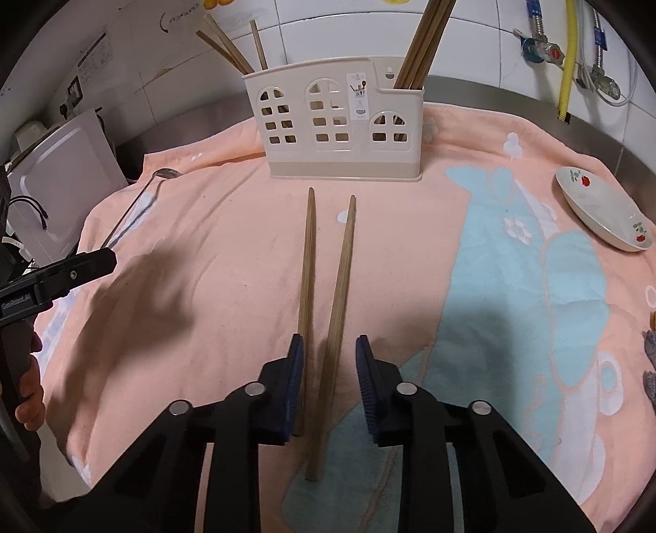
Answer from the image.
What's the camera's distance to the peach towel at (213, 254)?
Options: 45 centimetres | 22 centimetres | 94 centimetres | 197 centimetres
22 centimetres
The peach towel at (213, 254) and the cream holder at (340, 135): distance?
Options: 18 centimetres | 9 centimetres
18 centimetres
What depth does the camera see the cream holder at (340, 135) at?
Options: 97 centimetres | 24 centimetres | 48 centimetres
24 centimetres
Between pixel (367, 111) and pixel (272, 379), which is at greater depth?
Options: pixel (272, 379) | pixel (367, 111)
pixel (367, 111)
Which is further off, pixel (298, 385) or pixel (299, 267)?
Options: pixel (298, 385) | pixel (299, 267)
pixel (299, 267)
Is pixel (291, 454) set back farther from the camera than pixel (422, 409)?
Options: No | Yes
Yes
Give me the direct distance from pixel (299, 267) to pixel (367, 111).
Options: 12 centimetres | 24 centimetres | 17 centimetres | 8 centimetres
17 centimetres
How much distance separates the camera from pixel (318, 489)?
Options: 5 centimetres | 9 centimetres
9 centimetres
